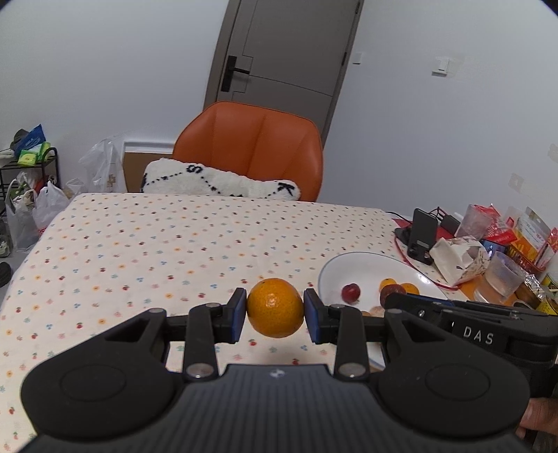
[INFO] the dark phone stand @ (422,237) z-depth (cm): 48
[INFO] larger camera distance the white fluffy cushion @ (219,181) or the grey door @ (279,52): grey door
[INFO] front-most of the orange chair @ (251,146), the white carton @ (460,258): white carton
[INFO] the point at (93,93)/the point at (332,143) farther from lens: point at (332,143)
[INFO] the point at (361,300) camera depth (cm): 32
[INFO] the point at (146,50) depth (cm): 112
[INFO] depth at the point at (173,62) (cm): 123
